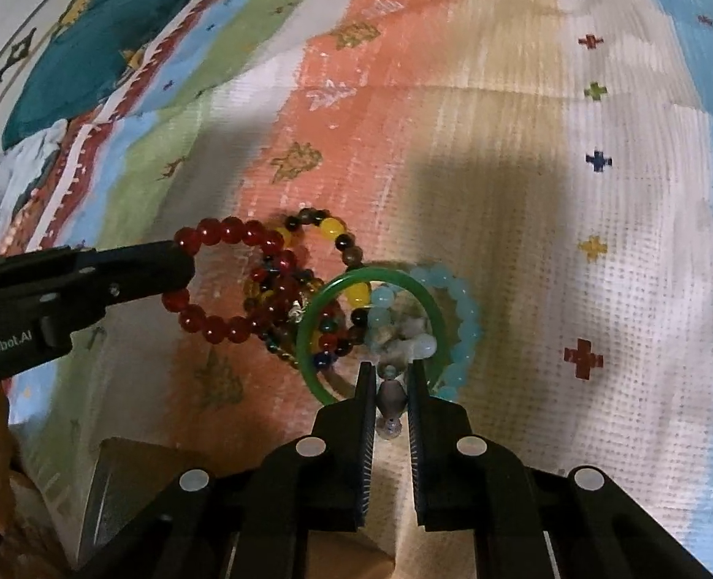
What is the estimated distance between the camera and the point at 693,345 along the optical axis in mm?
127

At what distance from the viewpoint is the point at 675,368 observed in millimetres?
128

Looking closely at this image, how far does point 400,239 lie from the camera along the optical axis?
0.201 m

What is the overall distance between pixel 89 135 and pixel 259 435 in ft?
1.637

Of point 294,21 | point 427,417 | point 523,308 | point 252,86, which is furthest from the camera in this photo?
point 294,21

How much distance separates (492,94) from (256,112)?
7.45 inches

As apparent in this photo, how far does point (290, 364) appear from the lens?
0.199 meters

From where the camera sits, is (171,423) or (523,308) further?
(171,423)

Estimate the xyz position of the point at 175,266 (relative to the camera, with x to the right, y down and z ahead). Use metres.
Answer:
(-0.077, -0.009, 0.146)

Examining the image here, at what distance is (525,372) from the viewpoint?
0.155 metres

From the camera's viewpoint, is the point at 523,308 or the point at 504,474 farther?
the point at 523,308

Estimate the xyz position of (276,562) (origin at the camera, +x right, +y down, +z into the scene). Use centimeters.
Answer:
(-1.4, 4.3, 4.7)

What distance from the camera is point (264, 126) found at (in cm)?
27.4

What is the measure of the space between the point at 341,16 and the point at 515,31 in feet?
0.566

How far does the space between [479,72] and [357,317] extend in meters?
0.186

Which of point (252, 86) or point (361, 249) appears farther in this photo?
point (252, 86)

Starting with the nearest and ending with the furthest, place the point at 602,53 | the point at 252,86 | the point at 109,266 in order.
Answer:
the point at 109,266 → the point at 602,53 → the point at 252,86

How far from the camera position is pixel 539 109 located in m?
0.196

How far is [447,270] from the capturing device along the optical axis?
18.6 centimetres

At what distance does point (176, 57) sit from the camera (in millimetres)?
409

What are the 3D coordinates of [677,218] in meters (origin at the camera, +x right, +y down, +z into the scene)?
(0.170, -0.038, 0.144)

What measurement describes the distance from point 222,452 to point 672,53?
1.371 ft

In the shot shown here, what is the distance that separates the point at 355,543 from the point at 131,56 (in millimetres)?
686
